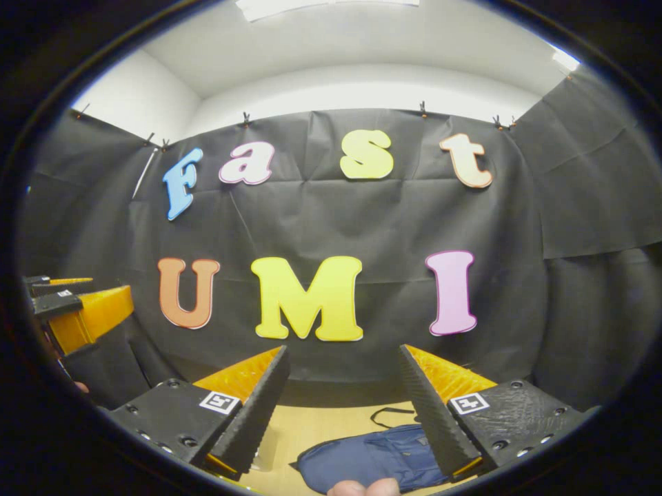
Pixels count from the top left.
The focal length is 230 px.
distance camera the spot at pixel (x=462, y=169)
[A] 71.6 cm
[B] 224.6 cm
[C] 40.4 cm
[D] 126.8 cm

A

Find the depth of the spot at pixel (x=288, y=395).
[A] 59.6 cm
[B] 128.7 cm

A

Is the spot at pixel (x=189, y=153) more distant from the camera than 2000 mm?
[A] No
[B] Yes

A

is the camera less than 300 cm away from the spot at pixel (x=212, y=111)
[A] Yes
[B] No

A

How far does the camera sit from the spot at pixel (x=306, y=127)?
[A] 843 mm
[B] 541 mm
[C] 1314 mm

A

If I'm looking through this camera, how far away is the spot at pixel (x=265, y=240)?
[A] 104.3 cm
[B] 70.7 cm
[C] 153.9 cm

B

